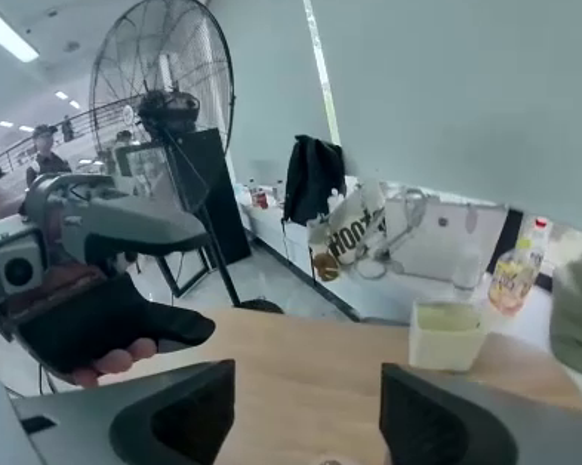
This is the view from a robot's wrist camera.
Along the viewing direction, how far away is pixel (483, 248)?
Approx. 516 mm
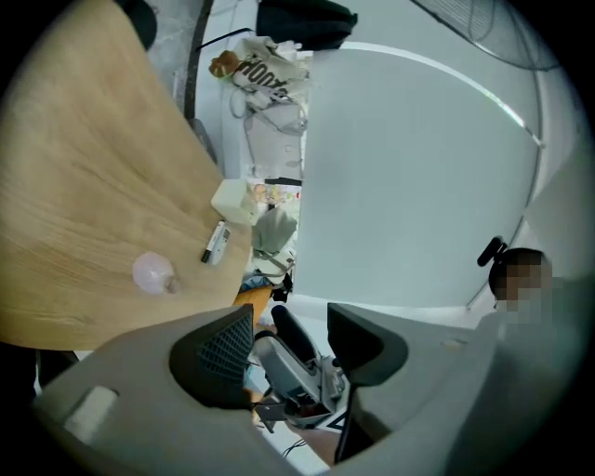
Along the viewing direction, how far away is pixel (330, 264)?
Approx. 933 mm
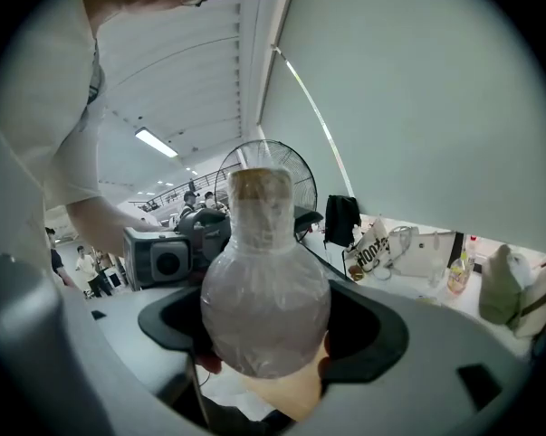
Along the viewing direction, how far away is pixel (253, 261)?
Approx. 78 mm
